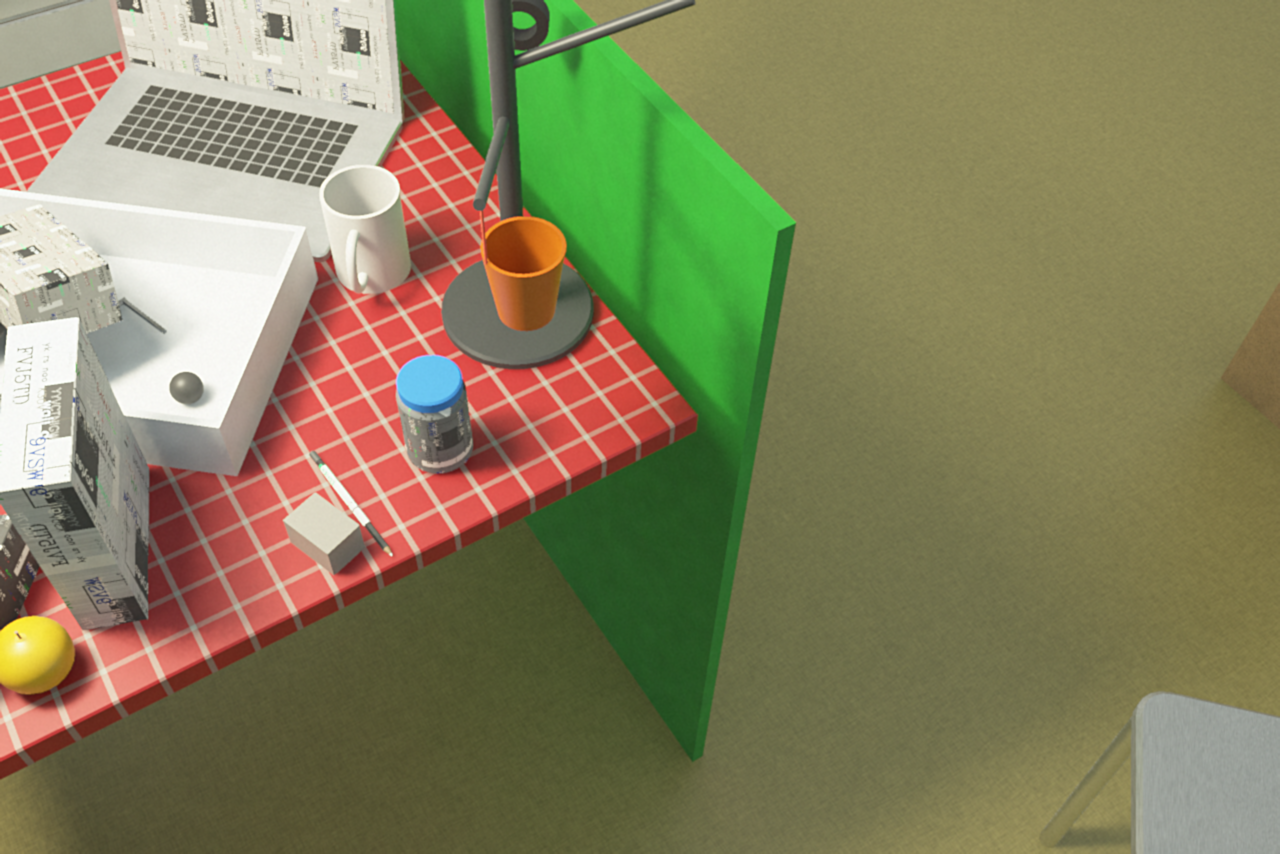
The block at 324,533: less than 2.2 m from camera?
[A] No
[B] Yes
[B]
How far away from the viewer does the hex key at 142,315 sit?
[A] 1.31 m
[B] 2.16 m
[A]
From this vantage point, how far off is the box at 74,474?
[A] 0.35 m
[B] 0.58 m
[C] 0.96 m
[C]
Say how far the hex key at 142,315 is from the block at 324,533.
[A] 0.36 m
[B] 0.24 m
[A]
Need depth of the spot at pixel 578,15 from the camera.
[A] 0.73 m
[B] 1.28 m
[B]
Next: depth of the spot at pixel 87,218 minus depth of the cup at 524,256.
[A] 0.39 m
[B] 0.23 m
[B]
